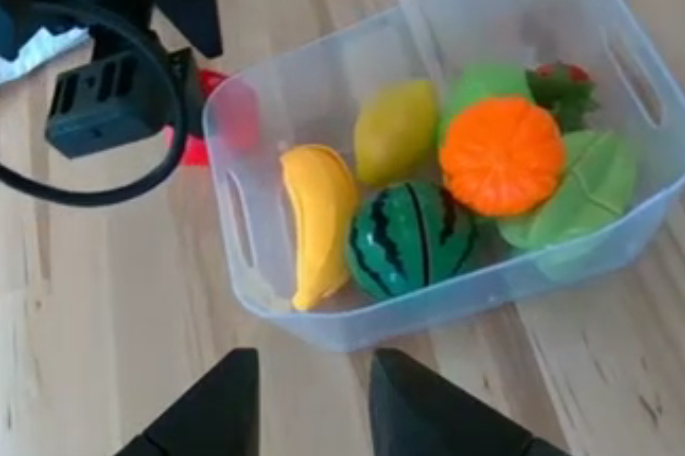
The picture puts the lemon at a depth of 353 millimeters.
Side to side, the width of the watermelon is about 58 millimeters.
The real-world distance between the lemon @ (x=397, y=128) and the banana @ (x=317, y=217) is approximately 63 millimeters.
